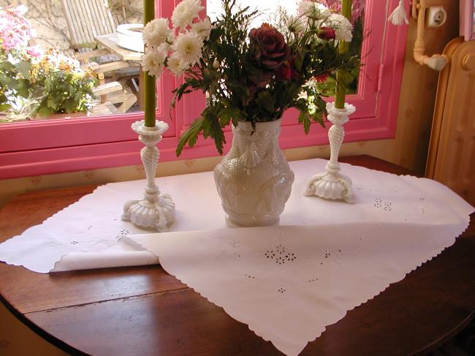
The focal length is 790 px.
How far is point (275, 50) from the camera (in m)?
1.531
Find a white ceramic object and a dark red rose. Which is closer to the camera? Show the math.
White ceramic object: pixel (151, 200), depth ≈ 183.9 cm
Dark red rose: pixel (268, 47), depth ≈ 152.3 cm
Depths: 152.3 < 183.9
Closer to the camera: dark red rose
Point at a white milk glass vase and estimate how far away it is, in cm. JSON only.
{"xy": [254, 175], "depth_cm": 170.9}
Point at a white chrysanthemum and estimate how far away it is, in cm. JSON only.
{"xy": [188, 47], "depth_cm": 153.6}
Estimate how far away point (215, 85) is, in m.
1.568
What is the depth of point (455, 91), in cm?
230.6
